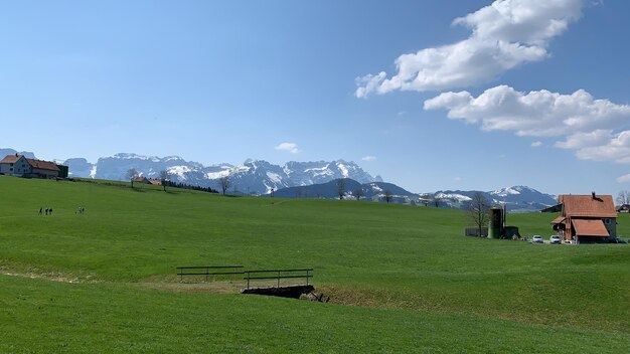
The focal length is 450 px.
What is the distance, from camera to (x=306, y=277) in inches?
1687

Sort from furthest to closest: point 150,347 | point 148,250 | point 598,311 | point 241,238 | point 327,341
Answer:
point 241,238
point 148,250
point 598,311
point 327,341
point 150,347

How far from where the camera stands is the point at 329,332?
2375 cm

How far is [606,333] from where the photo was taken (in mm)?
30125

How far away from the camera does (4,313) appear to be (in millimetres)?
20641

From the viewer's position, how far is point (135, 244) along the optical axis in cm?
5753

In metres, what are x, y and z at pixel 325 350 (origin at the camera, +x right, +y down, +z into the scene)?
(0.47, 7.73, 20.11)

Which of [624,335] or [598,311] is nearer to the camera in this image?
[624,335]

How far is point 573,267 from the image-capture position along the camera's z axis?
4919 cm

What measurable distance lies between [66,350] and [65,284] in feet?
61.9

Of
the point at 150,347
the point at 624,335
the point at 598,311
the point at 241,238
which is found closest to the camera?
the point at 150,347

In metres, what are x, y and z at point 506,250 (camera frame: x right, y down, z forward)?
(27.44, 10.59, 64.62)

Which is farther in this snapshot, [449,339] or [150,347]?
[449,339]

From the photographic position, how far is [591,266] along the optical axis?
161ft

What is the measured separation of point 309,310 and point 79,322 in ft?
46.7

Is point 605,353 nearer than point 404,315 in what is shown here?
Yes

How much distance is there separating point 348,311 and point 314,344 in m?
10.1

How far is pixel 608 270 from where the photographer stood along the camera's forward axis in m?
45.2

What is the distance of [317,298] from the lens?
37.1 m

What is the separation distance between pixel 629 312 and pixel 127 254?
4809cm

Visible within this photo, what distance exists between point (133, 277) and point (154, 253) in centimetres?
965

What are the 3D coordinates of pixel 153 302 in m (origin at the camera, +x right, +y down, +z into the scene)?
(-9.80, 7.60, 27.39)

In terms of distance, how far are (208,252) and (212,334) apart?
117 feet
